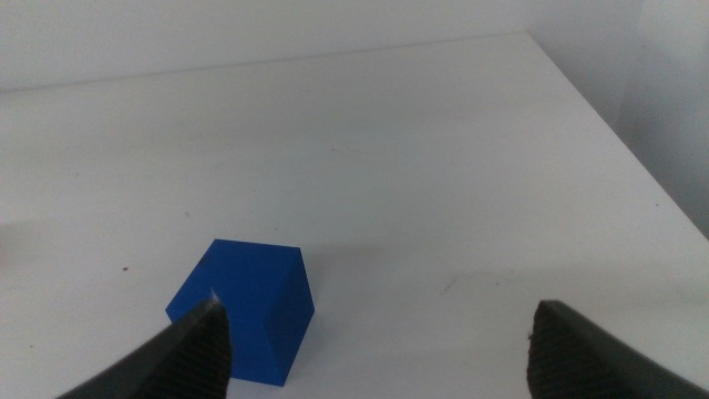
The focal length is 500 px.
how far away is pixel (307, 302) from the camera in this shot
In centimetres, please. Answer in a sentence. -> In this image, the depth of pixel (307, 302) is roughly 27.4 centimetres.
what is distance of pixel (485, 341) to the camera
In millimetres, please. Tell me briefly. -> The camera is separated from pixel (485, 341) by 255 millimetres.
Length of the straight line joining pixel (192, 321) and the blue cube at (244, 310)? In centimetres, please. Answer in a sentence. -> A straight line from pixel (192, 321) to the blue cube at (244, 310) would be 12.7 centimetres long.
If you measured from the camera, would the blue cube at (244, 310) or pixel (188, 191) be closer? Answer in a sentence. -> Comparing the blue cube at (244, 310) with pixel (188, 191), the nearer to the camera is the blue cube at (244, 310).
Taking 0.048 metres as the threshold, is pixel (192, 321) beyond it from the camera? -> Yes.
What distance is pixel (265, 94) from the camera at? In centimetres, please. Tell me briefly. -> Pixel (265, 94) is at a depth of 52.8 centimetres.
